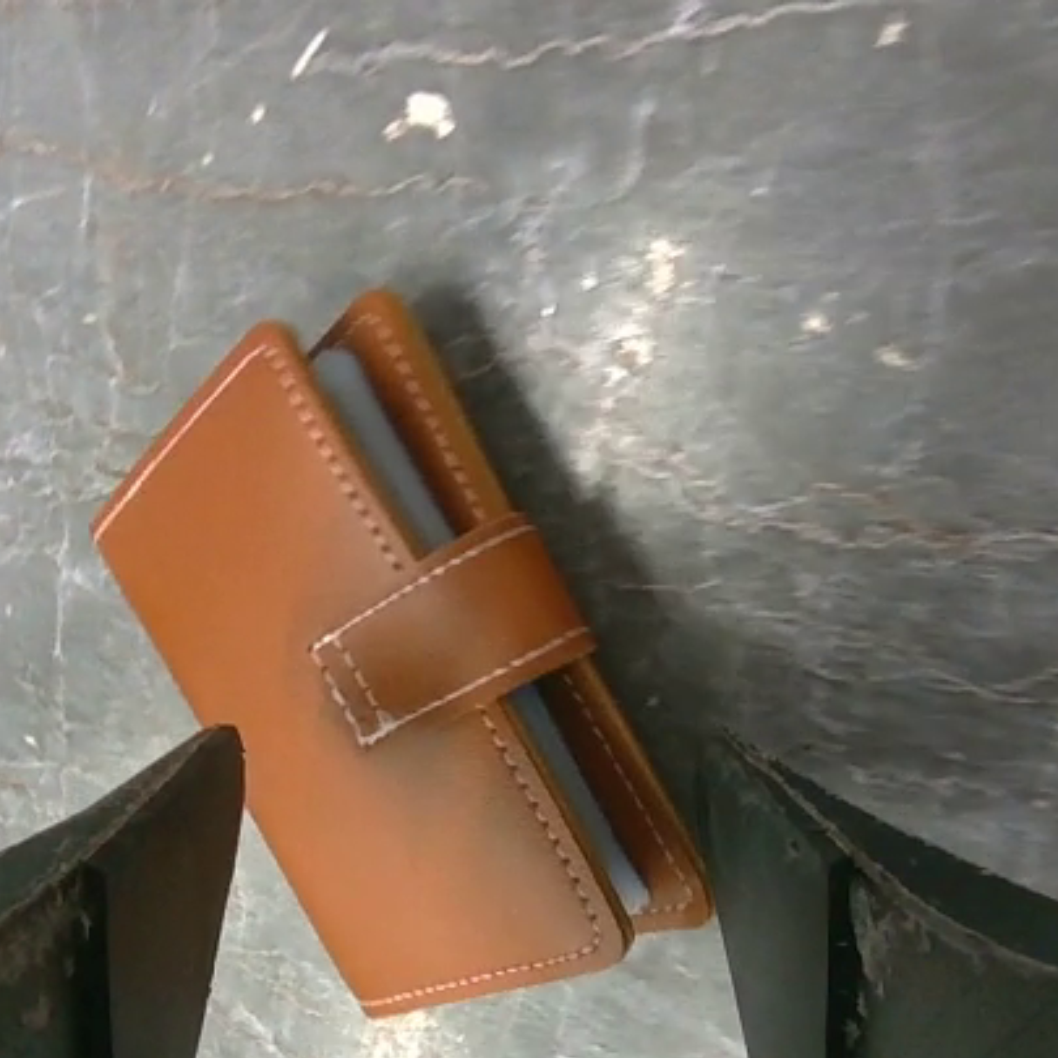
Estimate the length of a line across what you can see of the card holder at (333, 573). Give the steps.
Actual span ≈ 10.4 cm
Edges: (219, 367), (566, 975)
Apparent span = √((566 - 219)² + (975 - 367)²) = 700 px
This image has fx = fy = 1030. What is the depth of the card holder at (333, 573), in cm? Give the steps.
Depth = focal length × actual span / apparent span = 1030 × 10.4 / 700 = 15.3 cm
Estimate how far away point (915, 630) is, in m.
0.135
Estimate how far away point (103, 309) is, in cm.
19.0
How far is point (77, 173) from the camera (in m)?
0.184
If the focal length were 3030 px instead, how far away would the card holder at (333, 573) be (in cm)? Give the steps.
Depth = focal length × actual span / apparent span = 3030 × 10.4 / 700 = 45.0 cm
